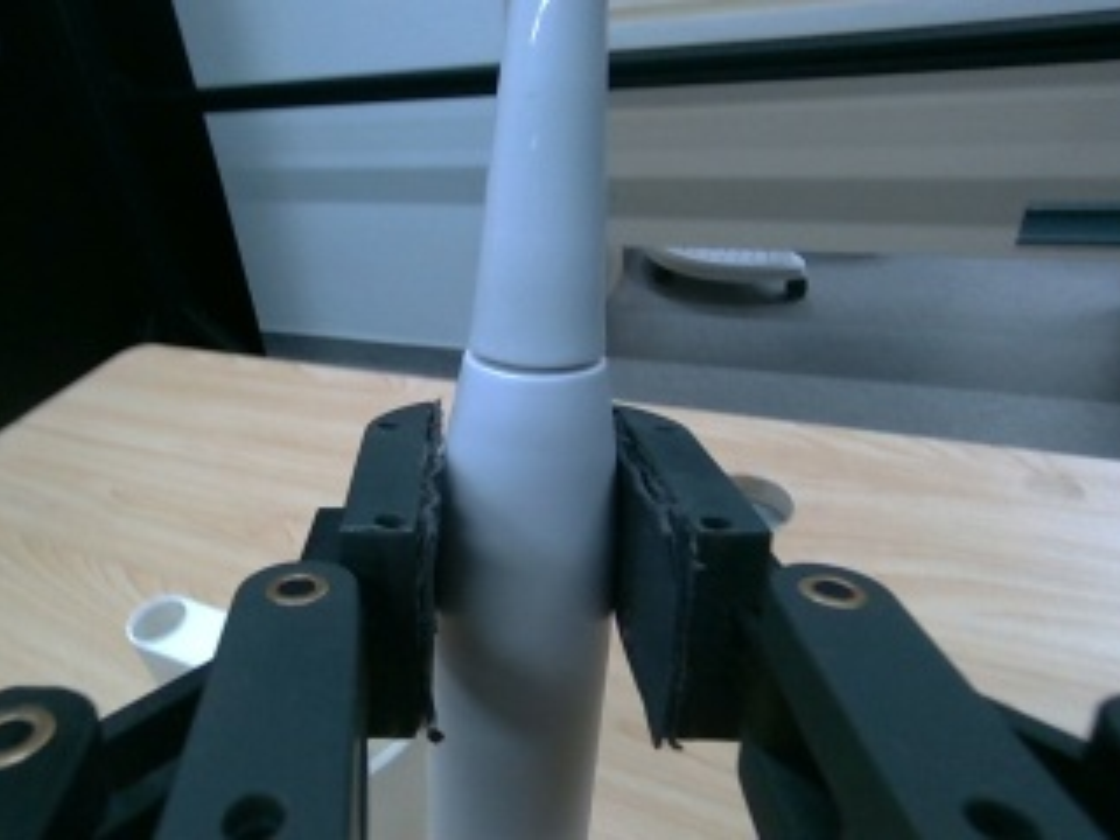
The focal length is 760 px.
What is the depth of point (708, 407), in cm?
149.8
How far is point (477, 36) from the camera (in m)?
1.245
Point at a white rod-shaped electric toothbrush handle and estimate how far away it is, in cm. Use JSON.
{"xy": [526, 523], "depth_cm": 8.8}
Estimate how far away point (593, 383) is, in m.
0.087
